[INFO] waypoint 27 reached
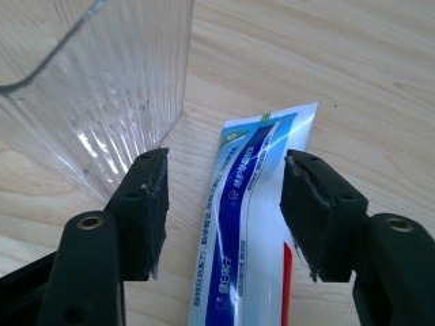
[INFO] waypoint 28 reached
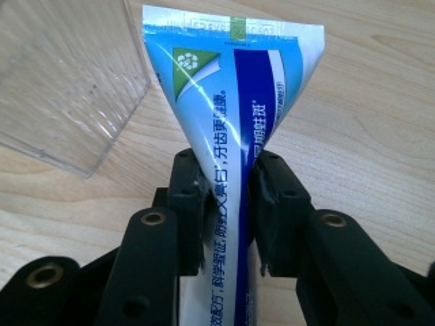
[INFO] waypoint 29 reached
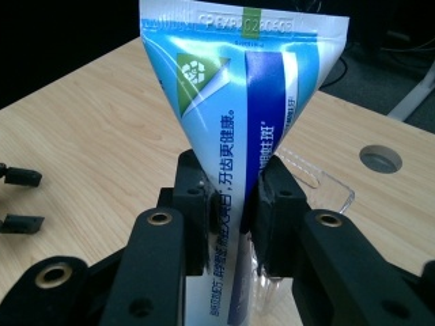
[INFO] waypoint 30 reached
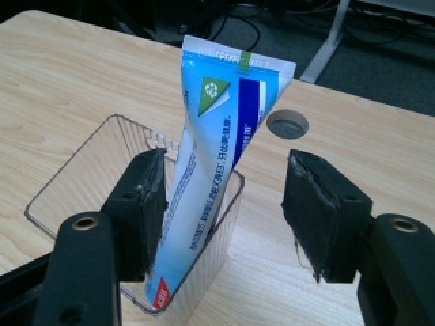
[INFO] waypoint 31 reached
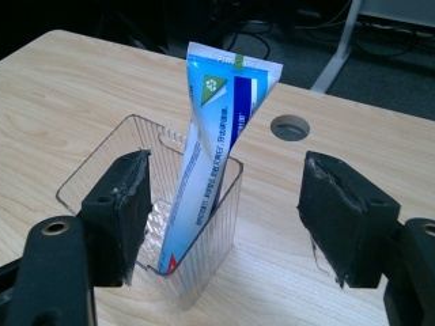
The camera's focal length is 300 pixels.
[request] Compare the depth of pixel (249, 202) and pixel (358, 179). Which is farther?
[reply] pixel (249, 202)
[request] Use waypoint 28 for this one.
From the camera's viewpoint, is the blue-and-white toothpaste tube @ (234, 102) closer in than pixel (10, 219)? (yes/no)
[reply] Yes.
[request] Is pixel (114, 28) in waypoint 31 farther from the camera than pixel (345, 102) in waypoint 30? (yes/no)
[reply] Yes.
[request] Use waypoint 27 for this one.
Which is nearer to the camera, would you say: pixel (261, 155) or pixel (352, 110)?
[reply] pixel (261, 155)
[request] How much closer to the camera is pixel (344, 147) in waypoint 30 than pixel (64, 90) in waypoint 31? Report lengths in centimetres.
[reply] 12.9
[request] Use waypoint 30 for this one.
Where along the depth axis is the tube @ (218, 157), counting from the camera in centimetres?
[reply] 13.0
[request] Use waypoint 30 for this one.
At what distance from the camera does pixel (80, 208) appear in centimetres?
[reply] 21.4
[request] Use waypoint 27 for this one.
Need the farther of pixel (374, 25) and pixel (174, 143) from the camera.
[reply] pixel (374, 25)
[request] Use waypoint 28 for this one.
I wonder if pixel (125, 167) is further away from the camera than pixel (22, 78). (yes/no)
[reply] Yes.
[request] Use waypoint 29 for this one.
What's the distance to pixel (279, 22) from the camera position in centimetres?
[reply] 7.7
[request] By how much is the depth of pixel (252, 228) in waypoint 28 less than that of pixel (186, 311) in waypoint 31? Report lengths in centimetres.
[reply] 16.3
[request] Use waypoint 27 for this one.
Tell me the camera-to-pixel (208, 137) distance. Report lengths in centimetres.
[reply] 18.2
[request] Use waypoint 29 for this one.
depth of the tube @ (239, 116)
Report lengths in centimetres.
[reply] 8.0
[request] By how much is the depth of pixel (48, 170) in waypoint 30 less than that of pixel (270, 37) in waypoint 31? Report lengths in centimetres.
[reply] 140.7
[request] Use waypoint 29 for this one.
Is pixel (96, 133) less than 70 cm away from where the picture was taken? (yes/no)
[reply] Yes.
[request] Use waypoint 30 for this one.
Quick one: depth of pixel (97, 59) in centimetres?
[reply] 44.6
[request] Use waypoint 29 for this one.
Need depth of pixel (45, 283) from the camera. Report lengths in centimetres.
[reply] 5.5
